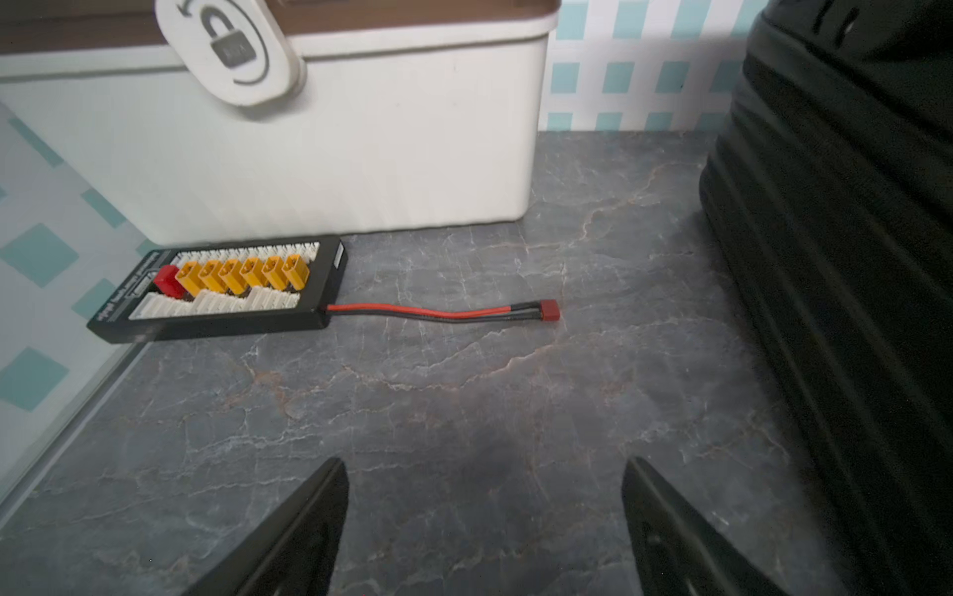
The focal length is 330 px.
Q: What is the remaining forward travel for the fingers to reach the red-black lead? Report lengths in m. Reply in plain English.
A: The along-axis distance from the fingertips to the red-black lead works out to 0.119 m.
Q: What is the remaining forward travel for the fingers to reach the beige toolbox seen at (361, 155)? Report lengths in m. Reply in plain English.
A: The along-axis distance from the fingertips to the beige toolbox works out to 0.168 m.
Q: What is the remaining forward travel for the fingers to reach the black connector board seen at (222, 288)? Report lengths in m. Reply in plain English.
A: The along-axis distance from the fingertips to the black connector board works out to 0.135 m.
Q: Does pointing the jaws straight at the beige toolbox require an upward or a downward shift in the gripper camera image? Reply in plain English.
A: In image space, the end effector points at the beige toolbox after moving up.
